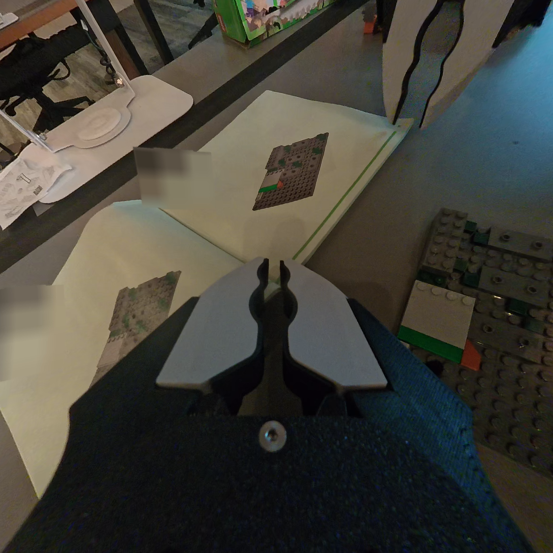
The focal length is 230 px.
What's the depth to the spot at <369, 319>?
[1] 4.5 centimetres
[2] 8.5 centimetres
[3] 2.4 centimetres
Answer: [2]
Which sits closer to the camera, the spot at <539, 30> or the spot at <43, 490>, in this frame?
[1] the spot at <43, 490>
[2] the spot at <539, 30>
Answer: [1]
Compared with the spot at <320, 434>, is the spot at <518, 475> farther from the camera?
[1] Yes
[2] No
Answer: [1]
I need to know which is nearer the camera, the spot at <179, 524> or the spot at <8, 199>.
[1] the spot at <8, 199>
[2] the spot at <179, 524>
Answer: [2]
